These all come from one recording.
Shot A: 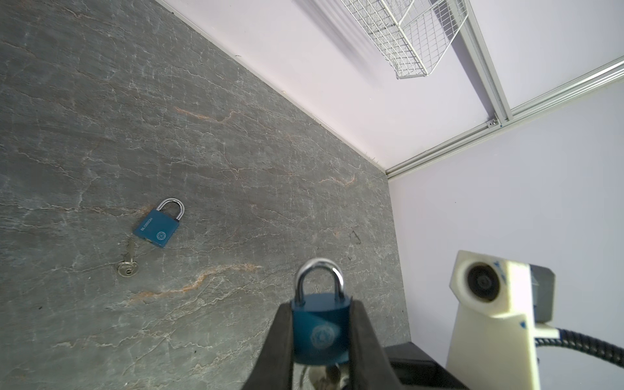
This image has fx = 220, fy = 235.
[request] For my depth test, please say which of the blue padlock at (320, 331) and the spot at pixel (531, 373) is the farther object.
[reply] spot at pixel (531, 373)
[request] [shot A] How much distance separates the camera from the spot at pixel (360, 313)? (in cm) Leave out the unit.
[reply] 8.4
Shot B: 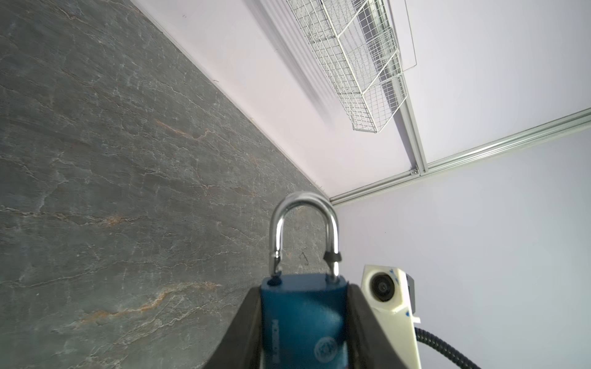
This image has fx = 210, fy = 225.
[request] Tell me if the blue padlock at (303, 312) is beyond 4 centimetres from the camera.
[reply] Yes.
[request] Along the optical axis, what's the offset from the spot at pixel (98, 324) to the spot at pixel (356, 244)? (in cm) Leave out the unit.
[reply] 58.9
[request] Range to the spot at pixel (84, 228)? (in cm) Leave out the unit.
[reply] 24.0
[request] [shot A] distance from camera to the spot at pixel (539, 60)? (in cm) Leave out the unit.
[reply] 51.8
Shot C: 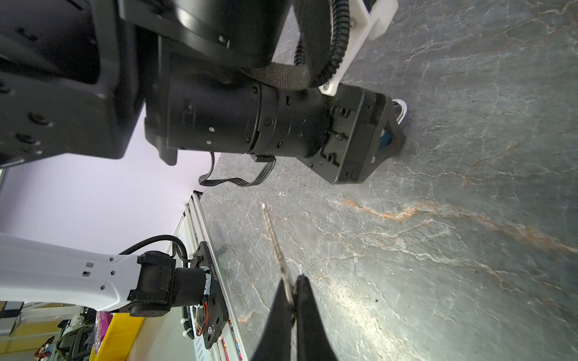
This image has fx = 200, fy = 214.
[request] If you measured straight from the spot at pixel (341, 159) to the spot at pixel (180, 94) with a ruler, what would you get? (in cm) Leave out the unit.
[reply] 10.4
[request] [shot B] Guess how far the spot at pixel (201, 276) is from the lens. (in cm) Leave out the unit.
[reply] 33.8
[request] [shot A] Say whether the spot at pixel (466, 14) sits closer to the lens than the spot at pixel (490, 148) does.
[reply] Yes.
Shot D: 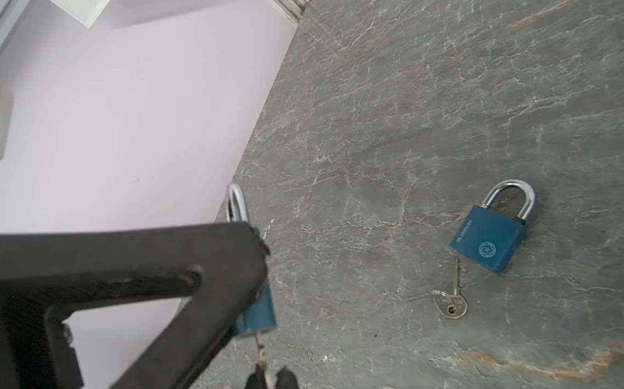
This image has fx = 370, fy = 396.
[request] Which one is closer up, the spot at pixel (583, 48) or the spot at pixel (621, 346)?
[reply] spot at pixel (621, 346)
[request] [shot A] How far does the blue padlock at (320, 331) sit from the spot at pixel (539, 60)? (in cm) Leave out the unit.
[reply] 76.3
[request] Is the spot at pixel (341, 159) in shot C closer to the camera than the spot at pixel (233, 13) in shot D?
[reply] Yes.
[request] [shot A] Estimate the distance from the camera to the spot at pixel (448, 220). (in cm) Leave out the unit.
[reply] 69.1
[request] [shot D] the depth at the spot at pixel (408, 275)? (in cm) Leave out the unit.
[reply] 31.7
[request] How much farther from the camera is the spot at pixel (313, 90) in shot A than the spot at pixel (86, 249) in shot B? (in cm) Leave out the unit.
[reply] 36.2
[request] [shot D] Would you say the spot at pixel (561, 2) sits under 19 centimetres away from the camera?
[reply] No.
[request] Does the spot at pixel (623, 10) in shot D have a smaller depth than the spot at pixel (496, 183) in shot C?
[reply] No.
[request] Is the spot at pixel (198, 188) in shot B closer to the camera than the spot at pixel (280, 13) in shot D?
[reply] Yes.
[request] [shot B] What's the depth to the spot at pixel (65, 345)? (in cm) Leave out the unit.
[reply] 20.3
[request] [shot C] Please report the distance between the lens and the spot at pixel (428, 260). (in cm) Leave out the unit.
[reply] 16.8
